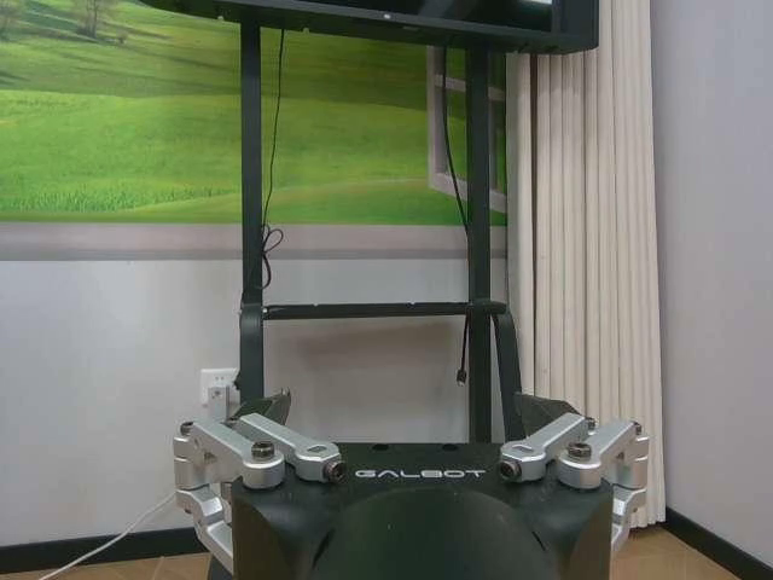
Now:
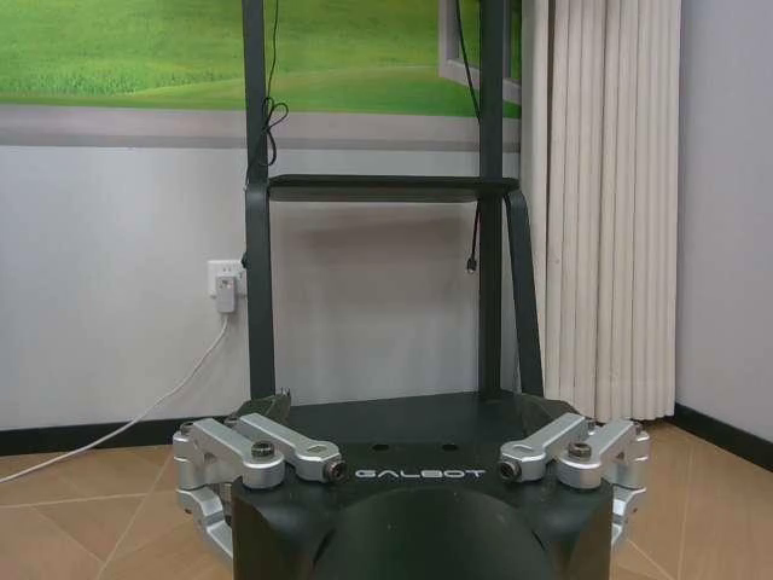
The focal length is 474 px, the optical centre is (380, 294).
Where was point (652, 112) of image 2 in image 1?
[632, 227]
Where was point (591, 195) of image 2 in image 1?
[576, 306]
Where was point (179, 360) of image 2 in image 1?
[168, 470]
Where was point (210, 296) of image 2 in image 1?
[202, 405]
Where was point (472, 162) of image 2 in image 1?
[461, 269]
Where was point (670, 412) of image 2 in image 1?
[662, 517]
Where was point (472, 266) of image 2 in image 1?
[462, 378]
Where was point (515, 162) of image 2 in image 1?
[502, 268]
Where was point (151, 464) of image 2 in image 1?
out of view
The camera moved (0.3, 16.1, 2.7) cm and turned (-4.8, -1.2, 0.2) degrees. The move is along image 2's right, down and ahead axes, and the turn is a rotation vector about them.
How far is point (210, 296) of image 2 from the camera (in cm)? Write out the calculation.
Same point in image 1: (202, 405)
Lens distortion: small
Without the rotation = (202, 405) rotated by (4.8, 1.2, -0.2) degrees = (216, 364)
Disparity in y = 364 − 296 = 68 px
Pixels from centre = 364 − 294 = 70 px
Depth = (focal length × move down − pixels from centre × move ahead) ÷ disparity = (474 × 16.1 − 70 × 2.7) ÷ 68 = (7631.4 − 189) ÷ 68 = 7442.4 ÷ 68 = 109.4 cm
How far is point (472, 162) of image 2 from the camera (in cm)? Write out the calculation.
Same point in image 1: (461, 269)
Lens distortion: small
Without the rotation = (461, 269) rotated by (4.8, 1.2, -0.2) degrees = (472, 228)
Disparity in y = 228 − 162 = 66 px
Pixels from centre = 228 − 294 = -66 px
Depth = (focal length × move down − pixels from centre × move ahead) ÷ disparity = (474 × 16.1 − (-66) × 2.7) ÷ 66 = (7631.4 − (-178.2)) ÷ 66 = 7809.6 ÷ 66 = 118.3 cm
